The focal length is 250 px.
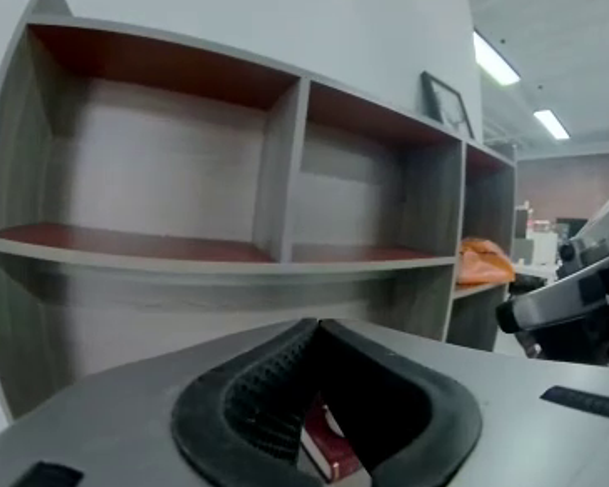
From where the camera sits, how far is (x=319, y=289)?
44.2cm

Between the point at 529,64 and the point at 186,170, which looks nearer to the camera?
the point at 186,170

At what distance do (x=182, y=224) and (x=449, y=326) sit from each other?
71.1cm

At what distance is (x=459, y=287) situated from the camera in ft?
1.44

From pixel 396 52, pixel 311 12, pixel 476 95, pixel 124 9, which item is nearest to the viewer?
pixel 124 9

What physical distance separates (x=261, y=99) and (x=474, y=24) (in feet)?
8.21

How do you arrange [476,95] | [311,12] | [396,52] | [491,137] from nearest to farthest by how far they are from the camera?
[311,12] → [396,52] → [476,95] → [491,137]

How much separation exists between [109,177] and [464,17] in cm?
106.6

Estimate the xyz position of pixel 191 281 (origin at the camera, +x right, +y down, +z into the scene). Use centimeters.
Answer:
(-16.0, 5.6, 34.6)

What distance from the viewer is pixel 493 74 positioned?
1.53 m

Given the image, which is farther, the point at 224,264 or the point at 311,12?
the point at 311,12

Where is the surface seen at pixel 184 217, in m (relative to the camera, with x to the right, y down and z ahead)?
(-0.167, -0.032, 0.332)

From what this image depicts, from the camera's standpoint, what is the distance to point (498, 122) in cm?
308.6

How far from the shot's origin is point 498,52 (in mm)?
1291

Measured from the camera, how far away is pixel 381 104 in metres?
0.28

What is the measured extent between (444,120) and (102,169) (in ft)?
2.07

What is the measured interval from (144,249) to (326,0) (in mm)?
528

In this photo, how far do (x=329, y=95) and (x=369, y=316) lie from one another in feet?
1.36

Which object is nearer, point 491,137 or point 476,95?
point 476,95

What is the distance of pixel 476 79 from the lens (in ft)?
1.92

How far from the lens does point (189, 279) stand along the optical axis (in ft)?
1.13

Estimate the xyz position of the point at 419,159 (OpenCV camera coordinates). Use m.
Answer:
(0.231, -0.163, 0.455)

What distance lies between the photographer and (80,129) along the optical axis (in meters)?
0.25
